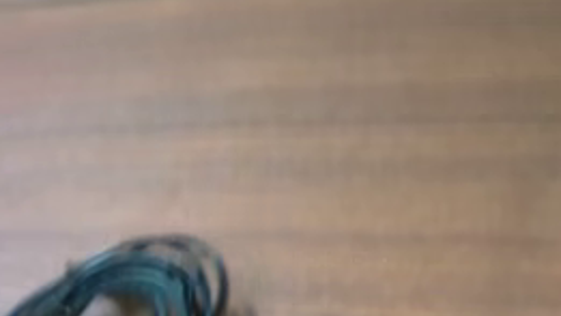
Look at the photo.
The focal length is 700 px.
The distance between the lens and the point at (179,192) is 438 mm.
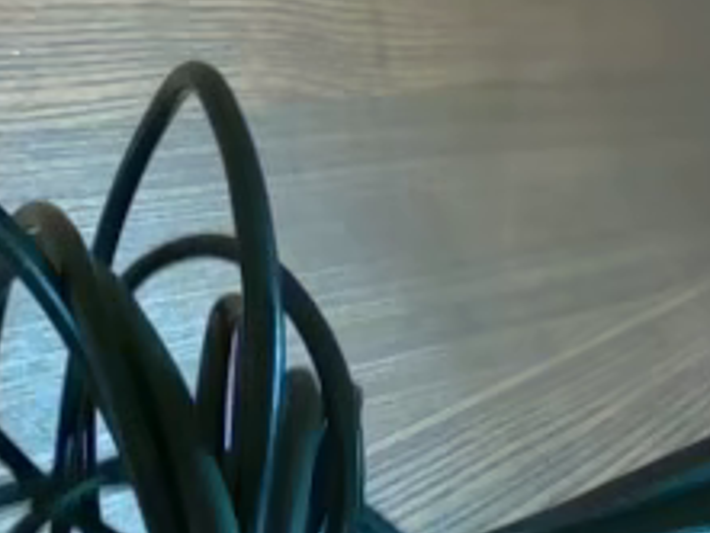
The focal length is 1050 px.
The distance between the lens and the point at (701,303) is 584 mm.
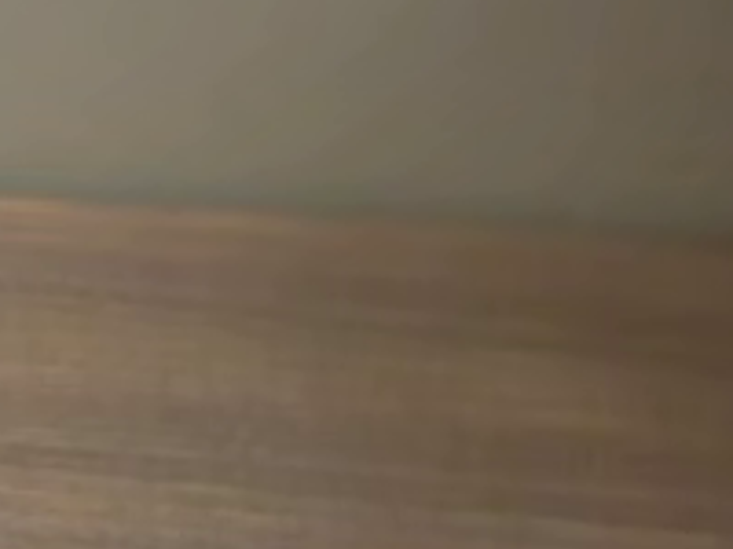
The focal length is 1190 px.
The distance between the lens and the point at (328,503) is 428 mm.
